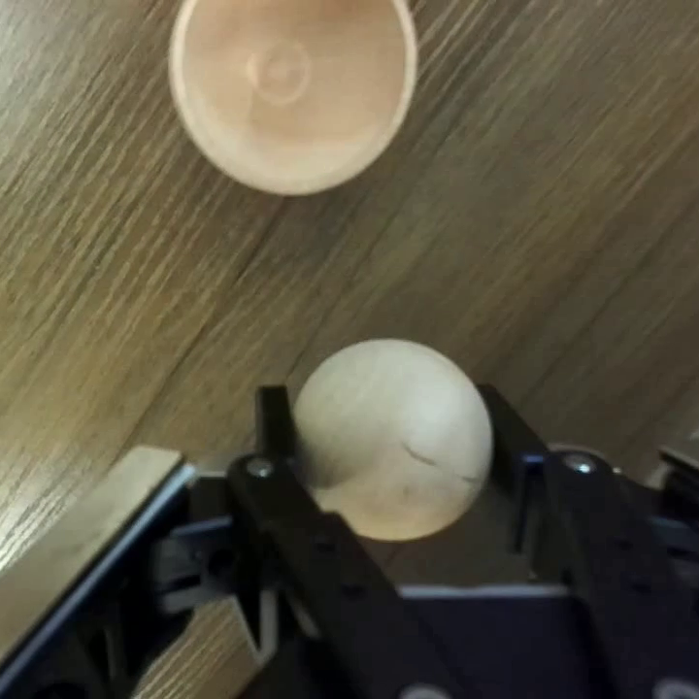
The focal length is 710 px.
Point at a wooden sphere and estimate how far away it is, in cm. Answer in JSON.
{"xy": [394, 446], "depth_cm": 13.9}
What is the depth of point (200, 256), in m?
0.204
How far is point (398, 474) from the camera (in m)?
0.139
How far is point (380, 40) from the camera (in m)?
0.135
